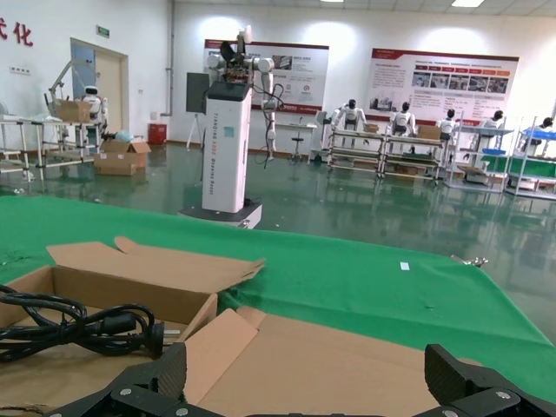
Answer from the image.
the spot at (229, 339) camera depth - 0.38 m.
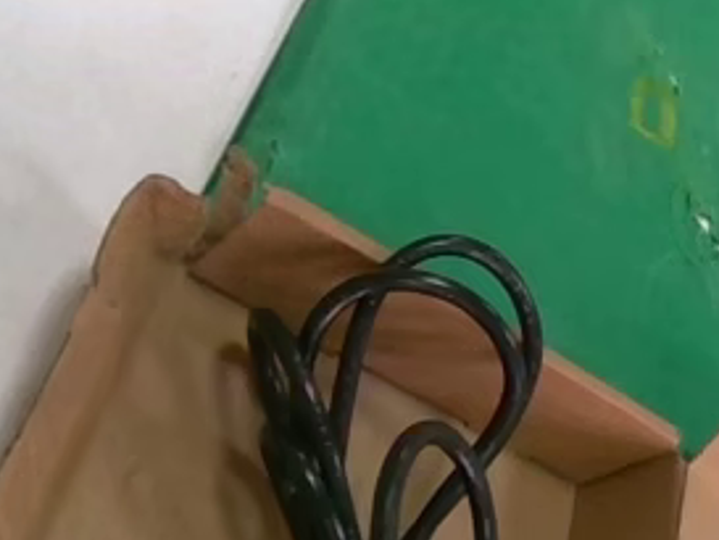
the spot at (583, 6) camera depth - 0.51 m.
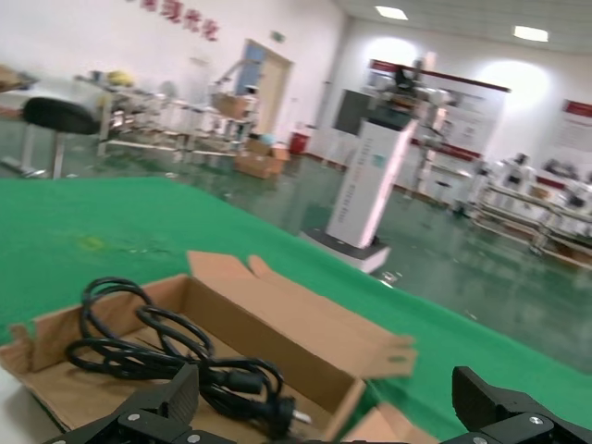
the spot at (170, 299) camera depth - 0.43 m.
